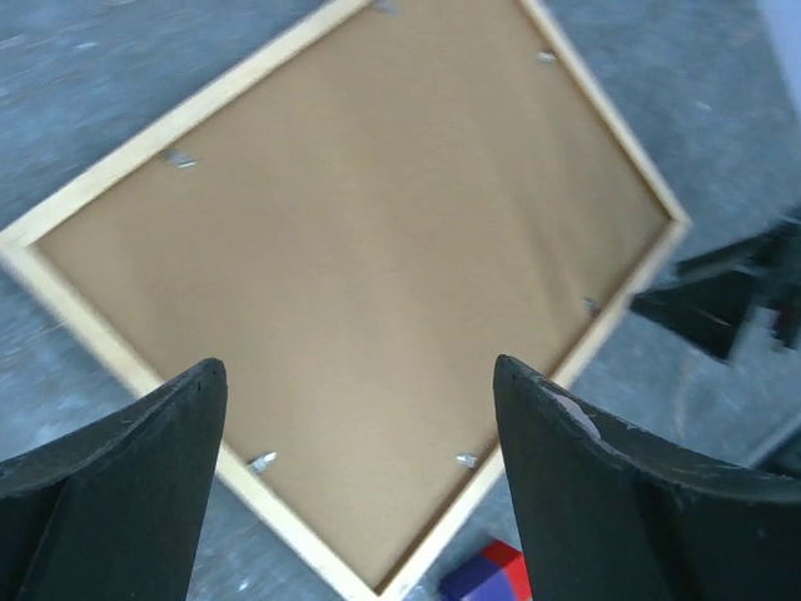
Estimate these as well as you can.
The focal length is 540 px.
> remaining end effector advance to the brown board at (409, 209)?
Still 233 millimetres.
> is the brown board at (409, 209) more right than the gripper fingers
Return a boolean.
true
